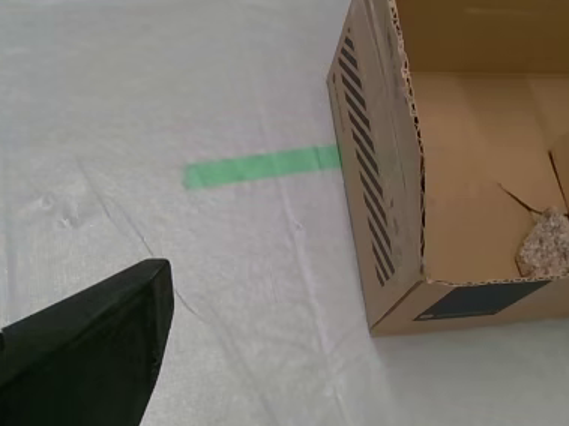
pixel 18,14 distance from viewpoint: 17.0 inches
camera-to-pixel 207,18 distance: 17.9 inches
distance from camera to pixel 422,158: 8.6 inches
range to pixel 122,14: 17.5 inches
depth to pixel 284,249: 15.1 inches
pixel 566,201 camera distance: 16.3 inches
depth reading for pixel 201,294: 14.3 inches
